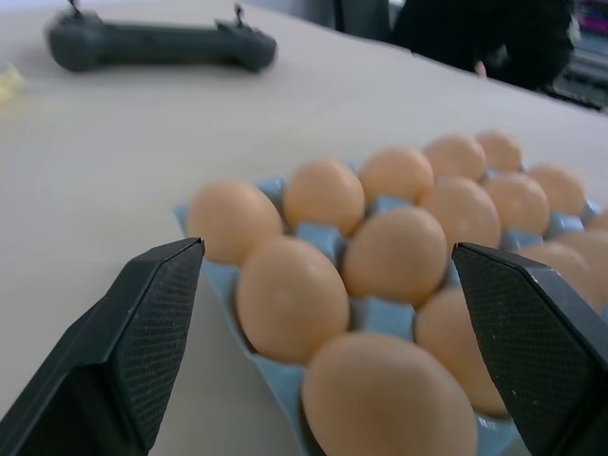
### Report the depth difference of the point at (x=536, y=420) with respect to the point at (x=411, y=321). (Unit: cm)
Approximately -7.2 centimetres.

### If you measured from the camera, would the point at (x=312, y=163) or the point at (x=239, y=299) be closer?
The point at (x=239, y=299) is nearer the lens.

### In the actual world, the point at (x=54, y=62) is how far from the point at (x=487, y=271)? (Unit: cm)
Around 45.9 centimetres, point to point.

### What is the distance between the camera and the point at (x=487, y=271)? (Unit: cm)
About 8.5 centimetres.

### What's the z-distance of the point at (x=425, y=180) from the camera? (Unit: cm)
The camera is 20.8 centimetres from the point at (x=425, y=180).

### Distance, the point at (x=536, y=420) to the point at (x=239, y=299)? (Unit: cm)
Around 9.9 centimetres.

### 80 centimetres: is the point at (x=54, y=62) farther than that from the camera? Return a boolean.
False

